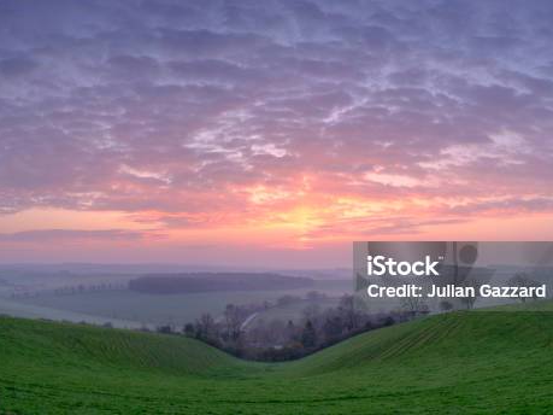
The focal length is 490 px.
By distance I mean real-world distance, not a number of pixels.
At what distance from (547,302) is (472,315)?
9.55 metres

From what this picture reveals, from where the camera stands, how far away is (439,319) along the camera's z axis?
64.2 metres

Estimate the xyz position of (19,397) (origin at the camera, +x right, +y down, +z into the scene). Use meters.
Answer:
(-12.89, 9.55, 24.86)

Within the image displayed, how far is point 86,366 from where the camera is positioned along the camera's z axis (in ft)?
149

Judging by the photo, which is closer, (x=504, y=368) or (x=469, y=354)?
(x=504, y=368)

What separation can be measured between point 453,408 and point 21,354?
3692cm

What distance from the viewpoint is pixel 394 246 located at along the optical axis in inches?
2607

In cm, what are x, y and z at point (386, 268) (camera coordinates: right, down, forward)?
(1366, 758, 6047)

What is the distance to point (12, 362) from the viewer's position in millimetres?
38320

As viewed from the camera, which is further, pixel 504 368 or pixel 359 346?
pixel 359 346

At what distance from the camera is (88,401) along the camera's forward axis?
2671 centimetres

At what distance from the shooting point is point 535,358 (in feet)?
120

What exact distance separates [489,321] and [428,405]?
31940 mm

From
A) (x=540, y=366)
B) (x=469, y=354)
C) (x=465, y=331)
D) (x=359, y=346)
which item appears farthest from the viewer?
(x=359, y=346)

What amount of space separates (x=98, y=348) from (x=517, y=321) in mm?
46931

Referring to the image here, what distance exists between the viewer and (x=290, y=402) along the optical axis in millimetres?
28782

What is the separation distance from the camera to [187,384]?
130ft

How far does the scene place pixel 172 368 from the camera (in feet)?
207

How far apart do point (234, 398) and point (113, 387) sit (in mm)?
8613

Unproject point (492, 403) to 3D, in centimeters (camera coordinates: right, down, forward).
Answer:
(1086, 986, 2436)

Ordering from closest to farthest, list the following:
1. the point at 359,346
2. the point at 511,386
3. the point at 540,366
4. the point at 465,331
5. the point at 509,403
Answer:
the point at 509,403 < the point at 511,386 < the point at 540,366 < the point at 465,331 < the point at 359,346

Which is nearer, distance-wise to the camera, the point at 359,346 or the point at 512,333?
the point at 512,333

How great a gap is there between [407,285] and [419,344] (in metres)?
18.7
